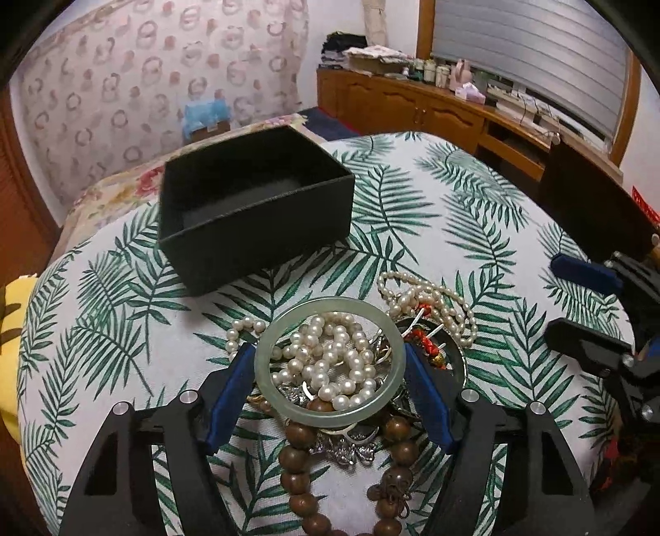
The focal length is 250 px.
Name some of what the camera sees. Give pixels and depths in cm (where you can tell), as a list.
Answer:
- pale green jade bangle [268, 358]
- brown wooden bead bracelet [297, 458]
- open black box [256, 215]: 13.7 cm

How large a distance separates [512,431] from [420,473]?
0.071m

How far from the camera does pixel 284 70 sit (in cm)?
147.5

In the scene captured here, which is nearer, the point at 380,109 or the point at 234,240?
the point at 234,240

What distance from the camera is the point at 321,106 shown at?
1.859 meters

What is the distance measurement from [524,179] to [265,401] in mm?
1418

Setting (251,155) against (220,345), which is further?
(251,155)

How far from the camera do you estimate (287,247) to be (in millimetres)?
171

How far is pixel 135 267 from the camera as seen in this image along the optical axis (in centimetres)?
17.8

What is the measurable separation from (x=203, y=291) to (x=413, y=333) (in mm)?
136

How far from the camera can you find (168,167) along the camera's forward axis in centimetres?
18.0

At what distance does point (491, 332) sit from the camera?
14.9 centimetres

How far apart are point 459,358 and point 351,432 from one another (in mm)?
75

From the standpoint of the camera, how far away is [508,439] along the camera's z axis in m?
0.055

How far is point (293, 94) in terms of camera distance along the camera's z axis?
5.498ft

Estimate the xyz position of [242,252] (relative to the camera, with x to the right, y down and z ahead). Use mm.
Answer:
(-55, -18, 154)

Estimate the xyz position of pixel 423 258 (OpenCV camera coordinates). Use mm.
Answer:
(72, -17, 187)

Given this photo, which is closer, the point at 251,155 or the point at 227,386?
the point at 227,386
